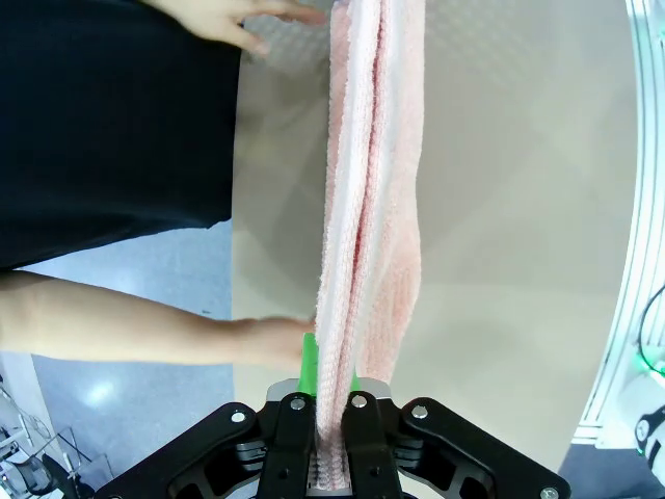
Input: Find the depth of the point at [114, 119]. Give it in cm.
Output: 34.7
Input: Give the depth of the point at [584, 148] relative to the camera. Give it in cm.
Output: 40.9
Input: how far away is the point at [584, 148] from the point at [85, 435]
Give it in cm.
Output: 338.3
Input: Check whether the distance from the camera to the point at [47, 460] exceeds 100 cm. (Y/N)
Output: Y
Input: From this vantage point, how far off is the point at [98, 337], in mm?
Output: 351
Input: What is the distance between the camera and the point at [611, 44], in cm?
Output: 36.2
